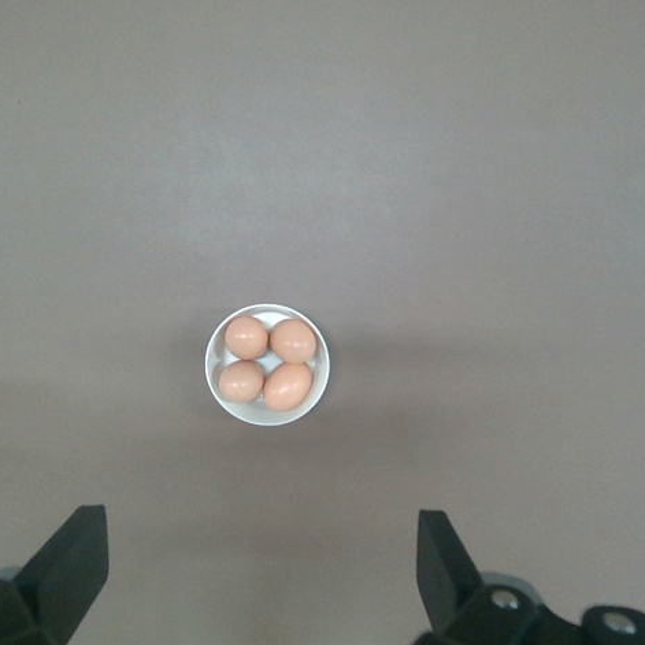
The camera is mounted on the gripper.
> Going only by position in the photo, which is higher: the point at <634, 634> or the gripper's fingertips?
The gripper's fingertips.
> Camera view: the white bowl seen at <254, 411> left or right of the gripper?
Left.
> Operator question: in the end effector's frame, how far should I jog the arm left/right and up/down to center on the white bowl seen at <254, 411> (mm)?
Left by 33 millimetres and down by 60 millimetres.
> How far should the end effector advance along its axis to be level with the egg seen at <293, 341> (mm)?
337 millimetres.
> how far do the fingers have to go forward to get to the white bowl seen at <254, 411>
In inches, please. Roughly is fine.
14 inches.
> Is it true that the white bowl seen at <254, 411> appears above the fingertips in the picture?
Yes.
